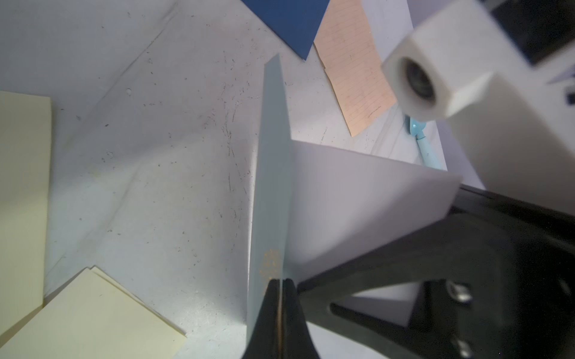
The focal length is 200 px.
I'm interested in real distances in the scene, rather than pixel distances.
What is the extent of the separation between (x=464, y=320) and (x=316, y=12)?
1.129 ft

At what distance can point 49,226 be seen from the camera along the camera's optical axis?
0.151 metres

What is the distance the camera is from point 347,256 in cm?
9.2

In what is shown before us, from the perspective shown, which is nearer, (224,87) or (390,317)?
(390,317)

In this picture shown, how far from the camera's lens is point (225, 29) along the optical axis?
22.3 cm

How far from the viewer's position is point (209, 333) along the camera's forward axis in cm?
20.8

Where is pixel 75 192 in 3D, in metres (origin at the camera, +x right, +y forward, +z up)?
(-0.163, 0.158, -0.011)

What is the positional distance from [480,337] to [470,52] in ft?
0.295

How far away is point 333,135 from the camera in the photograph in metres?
0.304

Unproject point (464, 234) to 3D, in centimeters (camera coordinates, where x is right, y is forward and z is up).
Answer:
(6.3, 7.0, -1.9)

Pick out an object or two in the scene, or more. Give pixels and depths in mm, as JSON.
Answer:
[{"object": "white folded letter paper", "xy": [358, 211], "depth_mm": 89}]

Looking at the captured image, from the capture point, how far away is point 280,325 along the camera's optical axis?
7.3 cm

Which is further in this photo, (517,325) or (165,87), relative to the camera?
(165,87)

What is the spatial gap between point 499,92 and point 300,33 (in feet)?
0.869

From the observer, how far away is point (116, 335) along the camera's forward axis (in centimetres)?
16.9

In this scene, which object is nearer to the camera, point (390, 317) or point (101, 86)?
point (390, 317)

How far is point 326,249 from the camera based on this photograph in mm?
95

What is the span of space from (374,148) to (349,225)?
11.95 inches
